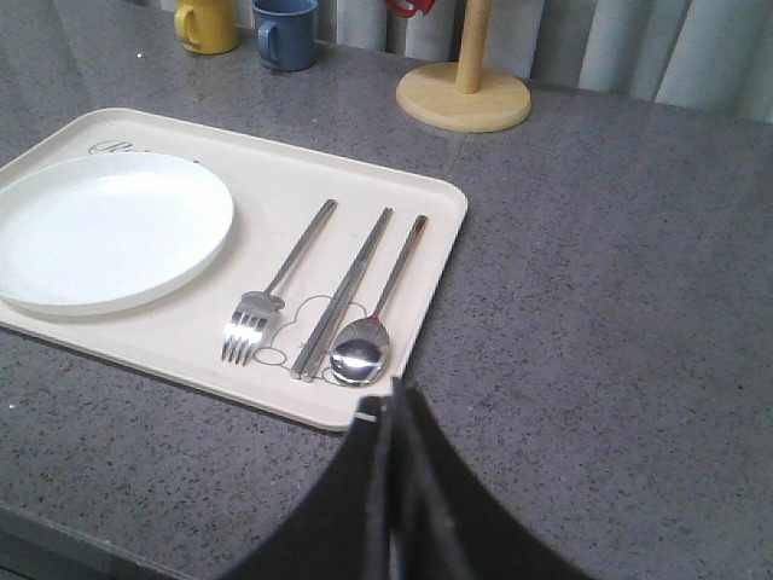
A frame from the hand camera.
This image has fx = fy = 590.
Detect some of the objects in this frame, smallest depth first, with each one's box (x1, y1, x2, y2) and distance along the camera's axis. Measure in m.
1. metal spoon: [330, 215, 428, 387], 0.383 m
2. metal fork: [221, 199, 337, 366], 0.402 m
3. white plate: [0, 152, 233, 315], 0.464 m
4. beige tray: [0, 109, 467, 430], 0.522 m
5. wooden mug rack: [396, 0, 531, 133], 0.651 m
6. blue mug: [252, 0, 318, 71], 0.676 m

